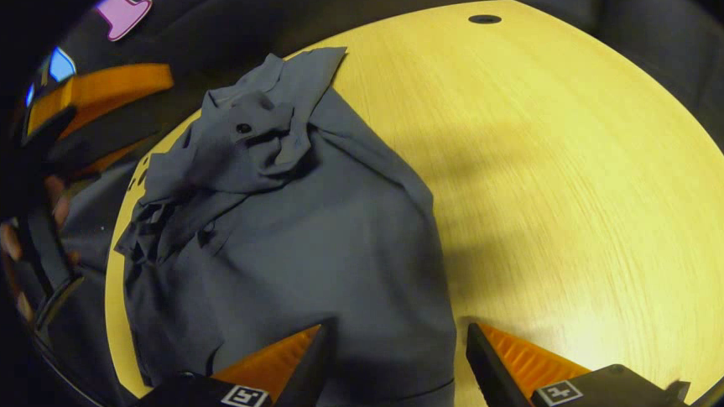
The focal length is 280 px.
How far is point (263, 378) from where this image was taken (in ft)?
0.268

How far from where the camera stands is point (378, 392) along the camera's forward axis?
12.3 centimetres

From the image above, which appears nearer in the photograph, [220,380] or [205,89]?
[220,380]

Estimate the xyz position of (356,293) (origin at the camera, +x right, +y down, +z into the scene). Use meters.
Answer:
(-0.005, 0.065, 0.164)

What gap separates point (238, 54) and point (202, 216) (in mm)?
385

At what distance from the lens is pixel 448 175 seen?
188 mm

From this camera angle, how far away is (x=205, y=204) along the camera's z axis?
27.7 cm

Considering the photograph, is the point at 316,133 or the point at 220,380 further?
the point at 316,133

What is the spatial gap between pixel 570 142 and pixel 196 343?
0.387 metres

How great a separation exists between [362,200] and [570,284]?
0.157m

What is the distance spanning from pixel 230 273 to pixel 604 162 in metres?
0.320

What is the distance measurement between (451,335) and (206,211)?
0.911 ft

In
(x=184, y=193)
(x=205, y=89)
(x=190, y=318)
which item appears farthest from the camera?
(x=205, y=89)

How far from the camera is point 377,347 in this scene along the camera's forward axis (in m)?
0.140

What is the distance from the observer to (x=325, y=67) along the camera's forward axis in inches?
12.99

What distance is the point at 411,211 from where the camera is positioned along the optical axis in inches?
7.15

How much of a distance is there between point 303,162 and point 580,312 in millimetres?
261

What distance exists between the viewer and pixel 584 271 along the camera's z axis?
0.116 metres

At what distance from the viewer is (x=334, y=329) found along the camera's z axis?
15.4 cm

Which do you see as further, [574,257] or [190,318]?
[190,318]

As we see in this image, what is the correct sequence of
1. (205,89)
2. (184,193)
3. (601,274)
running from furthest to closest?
(205,89) > (184,193) > (601,274)

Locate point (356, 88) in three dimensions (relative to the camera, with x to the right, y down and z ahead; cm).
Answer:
(-0.9, -15.5, 29.5)

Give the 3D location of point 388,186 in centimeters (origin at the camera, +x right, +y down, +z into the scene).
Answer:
(1.9, -1.4, 19.9)
